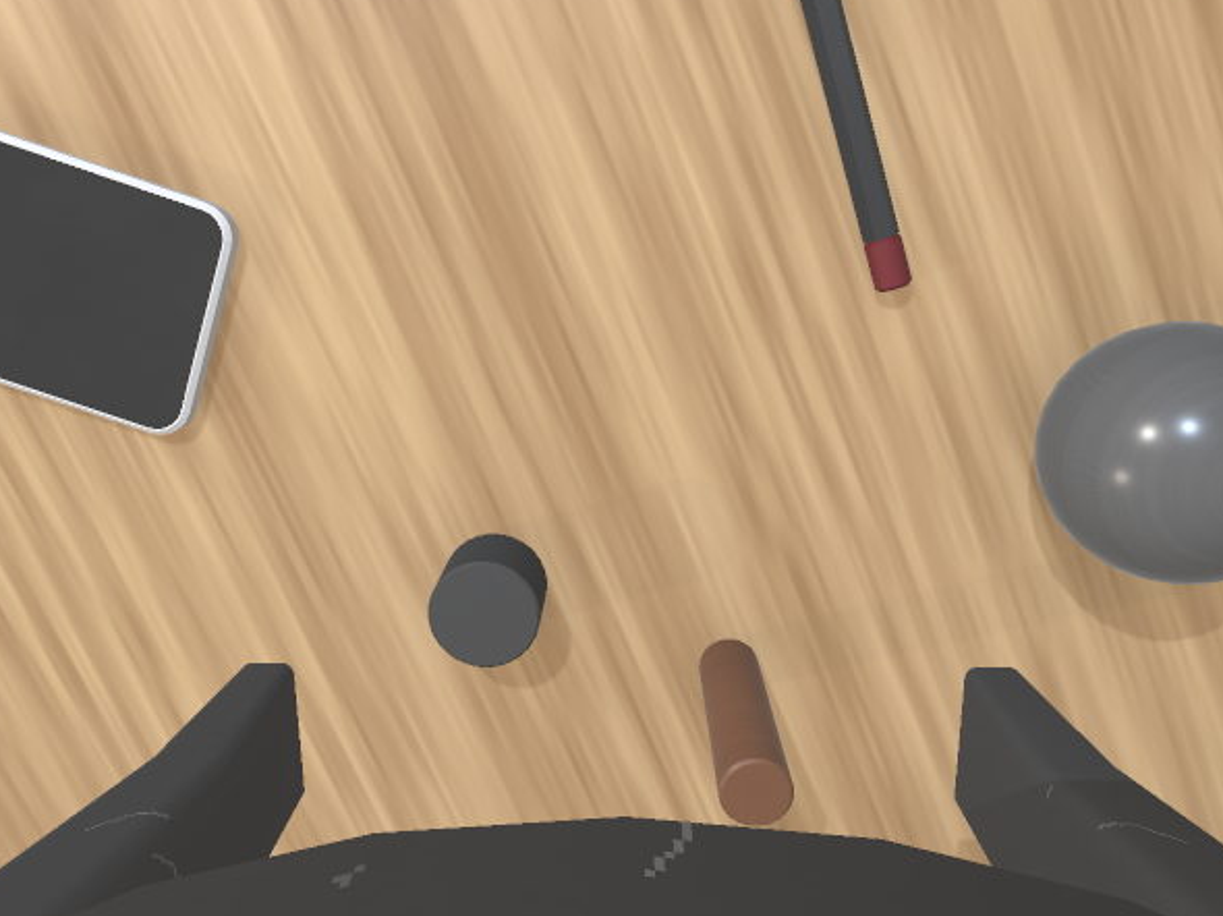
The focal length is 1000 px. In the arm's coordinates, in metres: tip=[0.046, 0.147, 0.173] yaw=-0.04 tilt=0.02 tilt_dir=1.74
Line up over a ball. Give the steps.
Ball: at (1188, 452)
Going straight down, the gripper lands at: (627, 409)
Gap right in the image ~ 0.126 m
Gap up in the image ~ 0.003 m
Image right, in the arm's axes = (cos(yaw), sin(yaw)) = (cos(-0.04), sin(-0.04)) = (0.999, -0.040)
Image up, in the arm's axes = (-sin(yaw), cos(yaw)) = (0.040, 0.999)
Move = gap right * image right + gap up * image up = 0.126 * (0.999, -0.040) + 0.003 * (0.040, 0.999) = (0.126, -0.002) m
Target = tip + move = (0.046, 0.147) + (0.126, -0.002) = (0.172, 0.145) m
Distance to move = sqrt(0.126**2 + (-0.002)**2) = 0.126 m
Lined up before the move (within 0.02 m)? 0.126 >= 0.02, so no
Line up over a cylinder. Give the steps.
Cylinder: at (488, 602)
Going straight down, the gripper lands at: (627, 409)
Gap right in the image ~ -0.039 m
Gap up in the image ~ -0.050 m
Image right, in the arm's axes = (cos(yaw), sin(yaw)) = (cos(-0.04), sin(-0.04)) = (0.999, -0.040)
Image up, in the arm's axes = (-sin(yaw), cos(yaw)) = (0.040, 0.999)
Move = gap right * image right + gap up * image up = -0.039 * (0.999, -0.040) + (-0.050) * (0.040, 0.999) = (-0.041, -0.048) m
Target = tip + move = (0.046, 0.147) + (-0.041, -0.048) = (0.005, 0.099) m
Distance to move = sqrt((-0.041)**2 + (-0.048)**2) = 0.063 m
Lined up before the move (within 0.02 m)? 0.063 >= 0.02, so no
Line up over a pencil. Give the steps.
Pencil: at (848, 110)
Going straight down, the gripper lands at: (627, 409)
Gap right in the image ~ 0.058 m
Gap up in the image ~ 0.082 m
Image right, in the arm's axes = (cos(yaw), sin(yaw)) = (cos(-0.04), sin(-0.04)) = (0.999, -0.040)
Image up, in the arm's axes = (-sin(yaw), cos(yaw)) = (0.040, 0.999)
Move = gap right * image right + gap up * image up = 0.058 * (0.999, -0.040) + 0.082 * (0.040, 0.999) = (0.061, 0.080) m
Target = tip + move = (0.046, 0.147) + (0.061, 0.080) = (0.107, 0.227) m
Distance to move = sqrt(0.061**2 + 0.080**2) = 0.101 m
Lined up before the move (within 0.02 m)? 0.101 >= 0.02, so no
